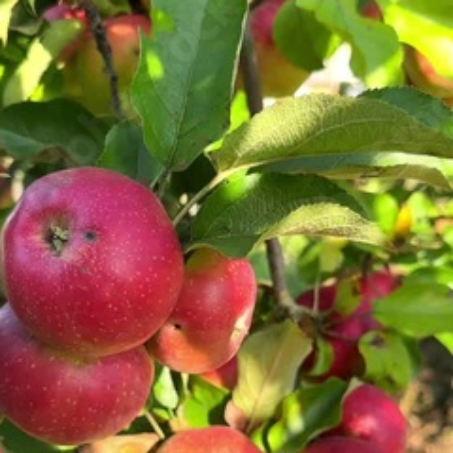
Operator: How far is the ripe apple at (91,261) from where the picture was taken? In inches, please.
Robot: About 19.3 inches from the camera.
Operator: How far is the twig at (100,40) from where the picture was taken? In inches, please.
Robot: About 25.0 inches from the camera.
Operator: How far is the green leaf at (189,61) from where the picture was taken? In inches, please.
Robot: About 21.4 inches from the camera.
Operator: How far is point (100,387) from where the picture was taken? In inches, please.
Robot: About 20.8 inches from the camera.
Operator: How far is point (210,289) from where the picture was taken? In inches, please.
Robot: About 20.8 inches from the camera.
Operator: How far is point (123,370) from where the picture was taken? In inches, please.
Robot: About 21.1 inches from the camera.
